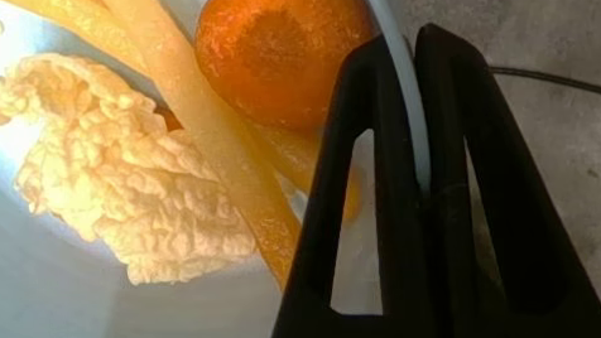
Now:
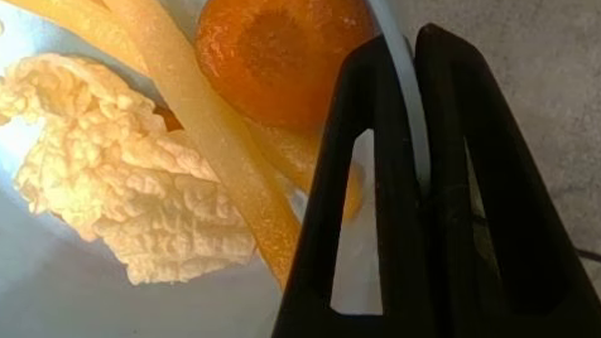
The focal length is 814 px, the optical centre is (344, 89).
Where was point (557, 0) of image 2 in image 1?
out of view
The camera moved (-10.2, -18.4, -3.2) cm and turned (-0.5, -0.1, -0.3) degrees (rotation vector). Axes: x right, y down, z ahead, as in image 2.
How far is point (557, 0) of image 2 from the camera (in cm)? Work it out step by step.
Match in image 1: out of view, so can't triangulate
Estimated depth ≈ 66.9 cm
